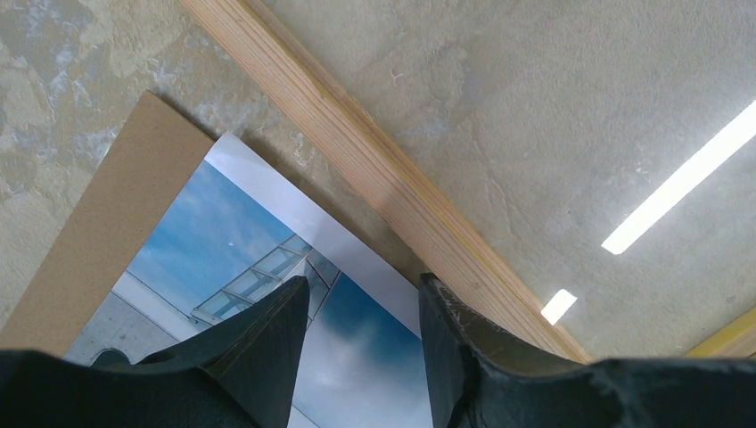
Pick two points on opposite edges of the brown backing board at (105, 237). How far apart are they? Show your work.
Real size ≈ 3.3 cm
Opposite edges: (69, 216), (134, 255)
Apparent size = sqrt((134 - 69)^2 + (255 - 216)^2) = 76 px
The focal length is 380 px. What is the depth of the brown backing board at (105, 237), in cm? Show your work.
Depth = focal length * real size / apparent size = 380 * 3.3 / 76 = 16.5 cm
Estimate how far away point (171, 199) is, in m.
0.156
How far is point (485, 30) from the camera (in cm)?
13.7
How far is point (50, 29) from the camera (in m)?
0.154
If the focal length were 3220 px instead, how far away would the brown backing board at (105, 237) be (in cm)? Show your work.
Depth = focal length * real size / apparent size = 3220 * 3.3 / 76 = 139.8 cm
